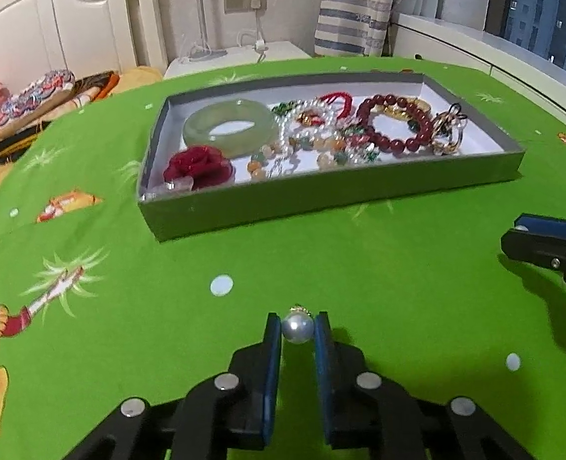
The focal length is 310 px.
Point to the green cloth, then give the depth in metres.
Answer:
[399, 279], 0.154 metres

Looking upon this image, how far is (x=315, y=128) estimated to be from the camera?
259mm

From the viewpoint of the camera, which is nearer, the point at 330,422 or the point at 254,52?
the point at 330,422

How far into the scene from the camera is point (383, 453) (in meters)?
0.051

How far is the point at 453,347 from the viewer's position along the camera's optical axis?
0.409 feet

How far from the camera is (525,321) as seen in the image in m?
0.128

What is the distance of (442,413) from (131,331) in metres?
0.144

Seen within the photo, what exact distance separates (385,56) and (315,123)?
0.757 metres

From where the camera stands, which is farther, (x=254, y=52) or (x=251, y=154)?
(x=254, y=52)

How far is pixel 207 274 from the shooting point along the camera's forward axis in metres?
0.163

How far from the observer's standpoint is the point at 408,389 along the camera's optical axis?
4.49 inches

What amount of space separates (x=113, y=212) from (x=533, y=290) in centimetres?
28.9

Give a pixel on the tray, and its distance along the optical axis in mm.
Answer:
(324, 199), 185 mm

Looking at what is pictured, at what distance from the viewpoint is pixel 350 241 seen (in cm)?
17.4

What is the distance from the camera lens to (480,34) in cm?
59.3

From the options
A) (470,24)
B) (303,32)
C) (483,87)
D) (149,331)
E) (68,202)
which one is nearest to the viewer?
(149,331)

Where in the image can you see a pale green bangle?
(230, 122)

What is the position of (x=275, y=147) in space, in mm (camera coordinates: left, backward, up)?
(6, -232, 64)

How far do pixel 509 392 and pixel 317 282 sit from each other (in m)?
0.118

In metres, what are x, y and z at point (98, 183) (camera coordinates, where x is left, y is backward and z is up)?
(0.160, -0.230, 0.042)
